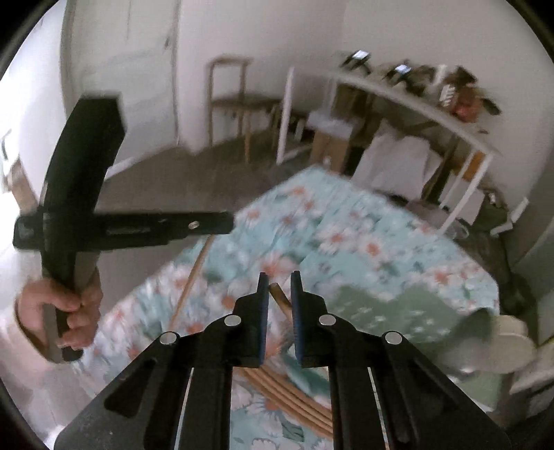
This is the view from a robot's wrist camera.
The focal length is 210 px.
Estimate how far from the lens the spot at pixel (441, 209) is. Maybe 119.3 cm.
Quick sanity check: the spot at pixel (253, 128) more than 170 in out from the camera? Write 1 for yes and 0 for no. 0
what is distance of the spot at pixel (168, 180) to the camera It's roughly 121.5 cm from the lens.
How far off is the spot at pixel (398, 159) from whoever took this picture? It's about 122.1 cm away.
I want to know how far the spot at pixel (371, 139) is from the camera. I'd say 122.9 cm.
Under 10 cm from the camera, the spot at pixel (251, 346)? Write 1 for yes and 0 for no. 1
